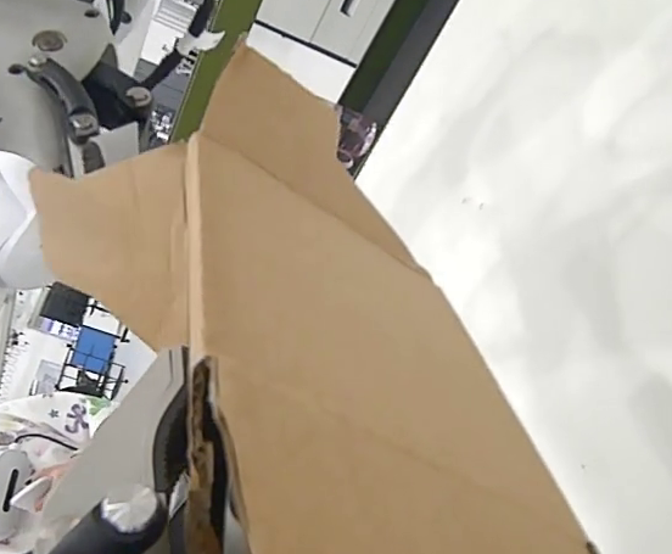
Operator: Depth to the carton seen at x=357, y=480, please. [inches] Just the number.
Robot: 3.2
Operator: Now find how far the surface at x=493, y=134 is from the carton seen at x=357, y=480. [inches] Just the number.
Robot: 14.0
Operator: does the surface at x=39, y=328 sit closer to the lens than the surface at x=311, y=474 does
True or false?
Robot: False
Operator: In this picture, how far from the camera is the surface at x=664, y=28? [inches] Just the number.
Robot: 11.7
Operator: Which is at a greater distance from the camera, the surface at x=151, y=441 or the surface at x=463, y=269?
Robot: surface at x=463, y=269
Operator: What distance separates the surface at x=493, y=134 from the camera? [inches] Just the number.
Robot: 15.8
